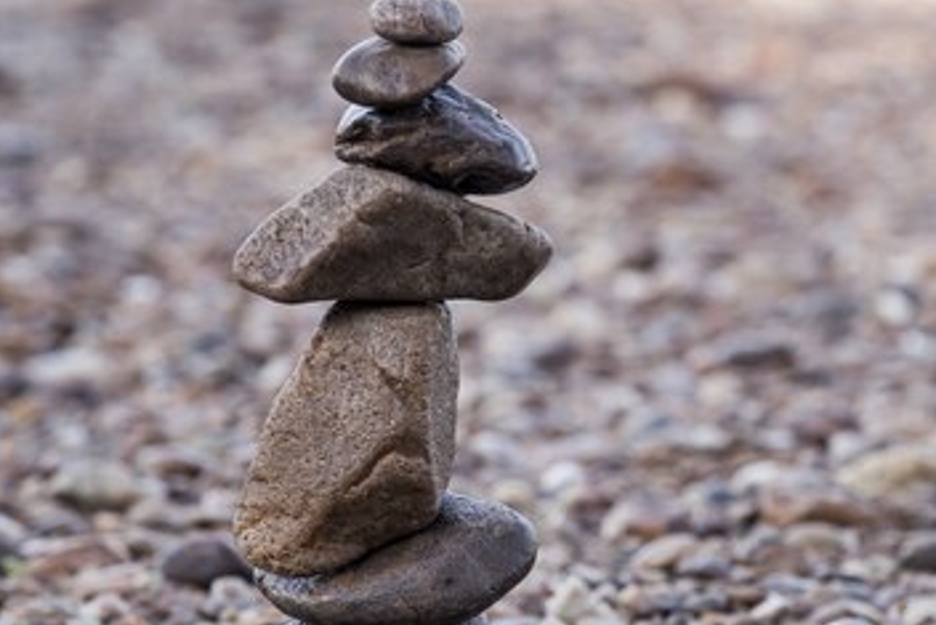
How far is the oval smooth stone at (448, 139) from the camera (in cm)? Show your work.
Edges: (342, 113), (538, 169)
True size ≈ 35.9 cm
Apparent size = √((538 − 342)² + (169 − 113)²) = 204 px
Focal length ≈ 2150 px
Depth = focal length × true size / apparent size = 2150 × 35.9 / 204 = 378.4 cm
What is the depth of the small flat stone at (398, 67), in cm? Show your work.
Edges: (333, 68), (456, 75)
True size ≈ 21.4 cm
Apparent size = √((456 − 333)² + (75 − 68)²) = 123 px
Depth = focal length × true size / apparent size = 2150 × 21.4 / 123 = 374.1 cm
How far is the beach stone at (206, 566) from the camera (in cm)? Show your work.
Edges: (161, 573), (242, 559)
True size ≈ 20.4 cm
Apparent size = √((242 − 161)² + (573 − 559)²) = 82 px
Depth = focal length × true size / apparent size = 2150 × 20.4 / 82 = 534.9 cm
